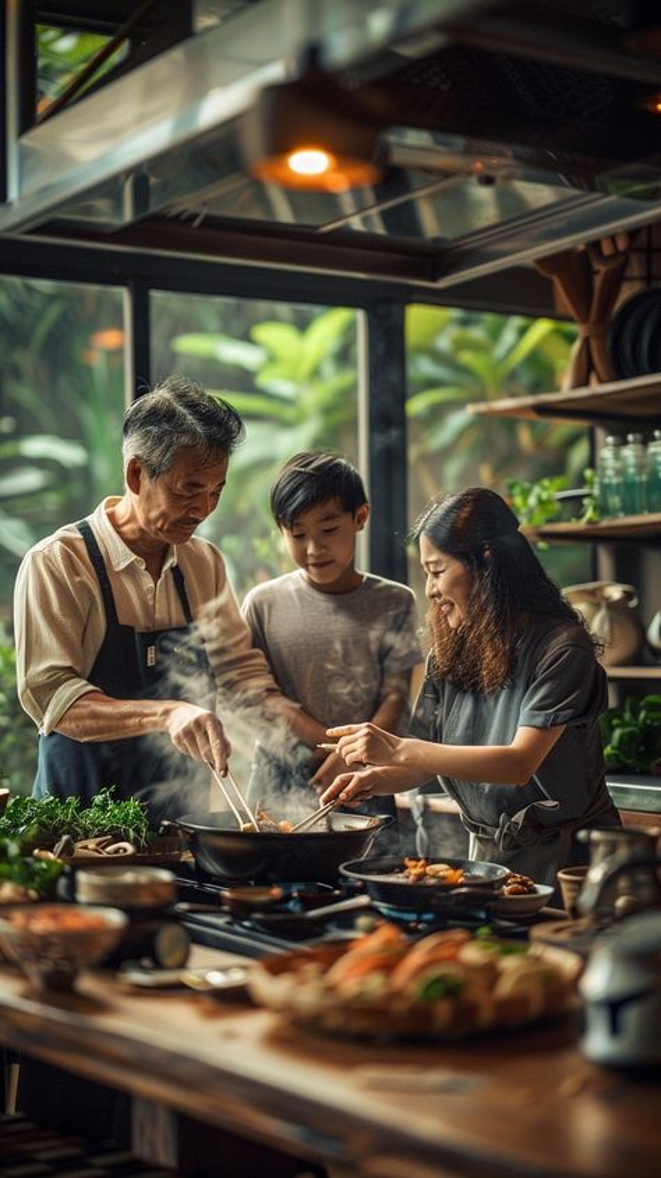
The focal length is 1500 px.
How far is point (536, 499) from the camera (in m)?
4.949
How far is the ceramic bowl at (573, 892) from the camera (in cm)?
236.1
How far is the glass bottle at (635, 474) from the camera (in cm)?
469.5
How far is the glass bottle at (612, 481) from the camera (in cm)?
477.3
